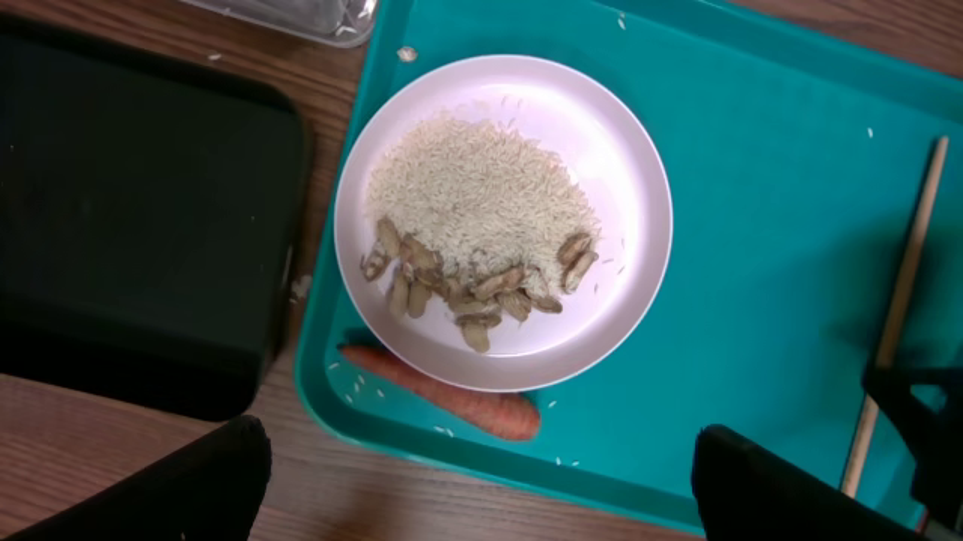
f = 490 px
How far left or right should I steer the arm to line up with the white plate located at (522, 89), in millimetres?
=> 22 to the right
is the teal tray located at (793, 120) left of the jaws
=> no
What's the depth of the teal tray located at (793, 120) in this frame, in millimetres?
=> 278
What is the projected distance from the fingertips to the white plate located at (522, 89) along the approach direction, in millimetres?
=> 213
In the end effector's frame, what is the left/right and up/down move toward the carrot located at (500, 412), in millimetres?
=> 11 to the right / 131 down
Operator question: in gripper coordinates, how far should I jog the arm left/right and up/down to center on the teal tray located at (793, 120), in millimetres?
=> 179 to the right / 28 up
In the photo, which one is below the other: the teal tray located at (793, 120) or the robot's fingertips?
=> the robot's fingertips
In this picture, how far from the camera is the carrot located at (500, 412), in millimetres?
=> 291
